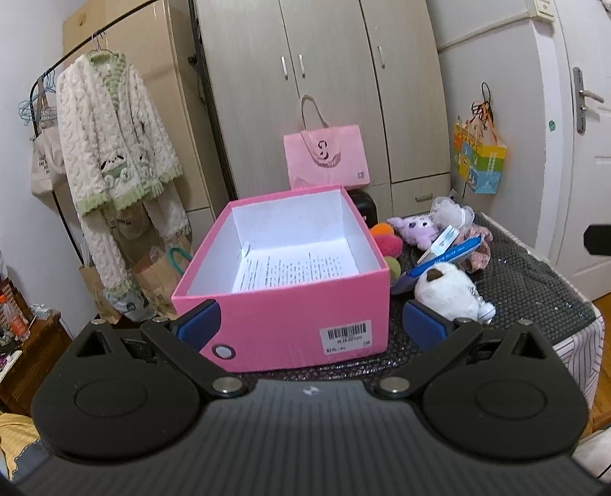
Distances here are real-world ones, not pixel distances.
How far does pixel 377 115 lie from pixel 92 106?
3.778 ft

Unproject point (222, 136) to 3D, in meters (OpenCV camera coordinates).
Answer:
(-0.366, -0.421, 1.117)

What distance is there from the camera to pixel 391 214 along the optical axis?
1356 mm

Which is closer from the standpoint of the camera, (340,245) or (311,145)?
(340,245)

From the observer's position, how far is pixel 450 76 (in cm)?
106.5

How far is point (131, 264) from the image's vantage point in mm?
1358

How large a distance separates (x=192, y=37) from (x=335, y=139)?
991 mm

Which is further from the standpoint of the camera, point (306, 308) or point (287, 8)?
point (287, 8)

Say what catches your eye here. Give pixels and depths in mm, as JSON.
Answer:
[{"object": "open pink box", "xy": [290, 305], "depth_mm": 250}, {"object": "purple plush", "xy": [414, 231], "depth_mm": 461}]

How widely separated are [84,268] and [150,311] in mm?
418

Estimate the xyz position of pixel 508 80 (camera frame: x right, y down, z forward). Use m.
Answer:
(0.682, -0.532, 0.680)

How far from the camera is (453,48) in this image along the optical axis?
0.951 m

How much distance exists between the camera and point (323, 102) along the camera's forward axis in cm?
110.4

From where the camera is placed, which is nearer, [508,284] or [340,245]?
[508,284]

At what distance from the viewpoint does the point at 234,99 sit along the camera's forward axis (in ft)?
3.466

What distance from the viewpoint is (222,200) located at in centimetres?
144.3

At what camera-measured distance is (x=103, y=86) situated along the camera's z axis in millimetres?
739

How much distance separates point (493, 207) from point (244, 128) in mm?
1085
